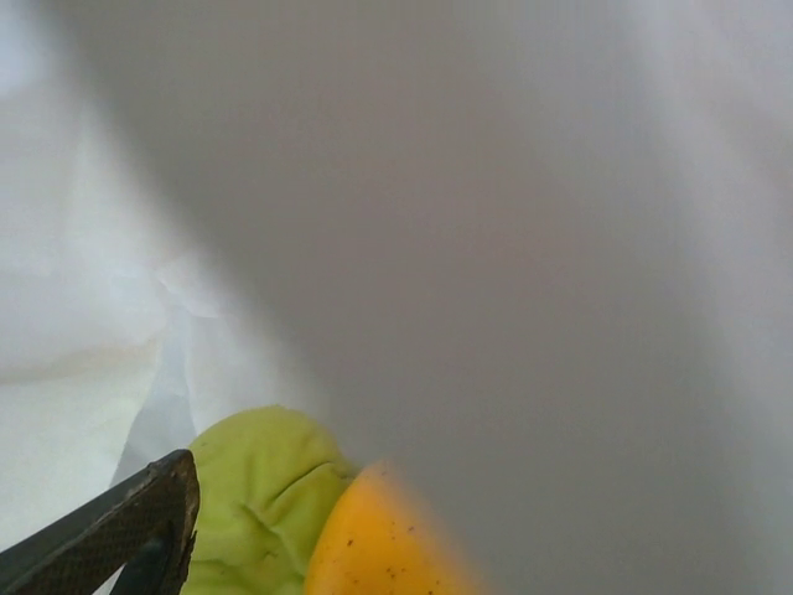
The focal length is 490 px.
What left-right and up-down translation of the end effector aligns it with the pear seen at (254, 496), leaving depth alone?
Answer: 45 millimeters to the left, then 39 millimeters down
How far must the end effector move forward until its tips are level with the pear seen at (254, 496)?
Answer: about 29 millimeters
